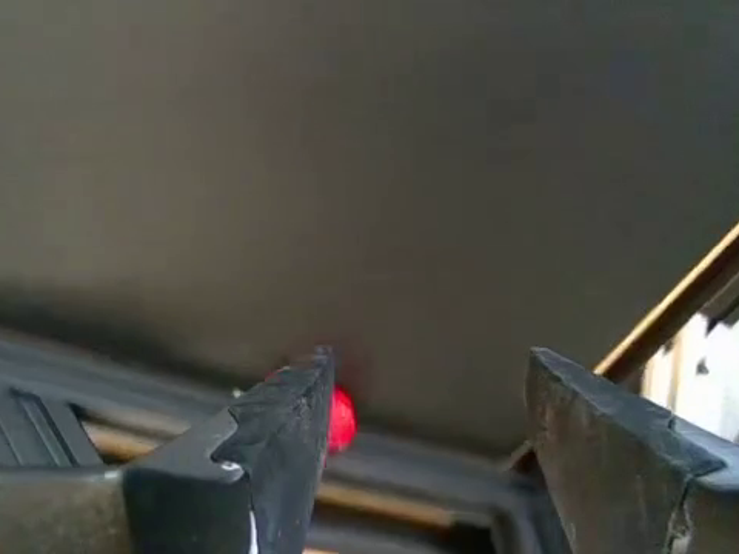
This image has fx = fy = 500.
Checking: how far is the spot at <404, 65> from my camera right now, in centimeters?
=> 14.7 cm.
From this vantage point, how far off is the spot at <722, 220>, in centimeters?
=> 18.7 cm.
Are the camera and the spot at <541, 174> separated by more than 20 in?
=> No.
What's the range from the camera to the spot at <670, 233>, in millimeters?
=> 189 mm.
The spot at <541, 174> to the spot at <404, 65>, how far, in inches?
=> 2.4 in.
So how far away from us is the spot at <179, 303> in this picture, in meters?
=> 0.189 m.
